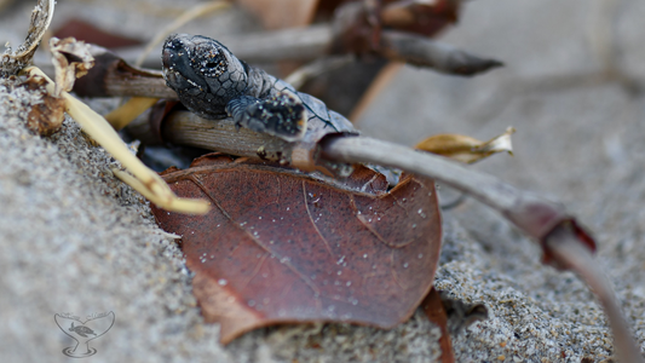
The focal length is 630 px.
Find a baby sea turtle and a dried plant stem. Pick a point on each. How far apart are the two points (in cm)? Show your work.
Baby sea turtle: at (242, 92), depth ≈ 13.0 cm
Dried plant stem: at (451, 178), depth ≈ 10.6 cm
Difference in the image plane ≈ 4.2 cm
Depth difference = 13.0 − 10.6 = 2.4 cm
Total distance = √(difference in the image plane² + depth difference²) = √(4.2² + 2.4²) = 4.8 cm
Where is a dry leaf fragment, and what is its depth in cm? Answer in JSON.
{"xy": [305, 245], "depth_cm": 12.0}
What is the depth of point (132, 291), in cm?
10.5
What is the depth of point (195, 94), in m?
0.127
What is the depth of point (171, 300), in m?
0.109
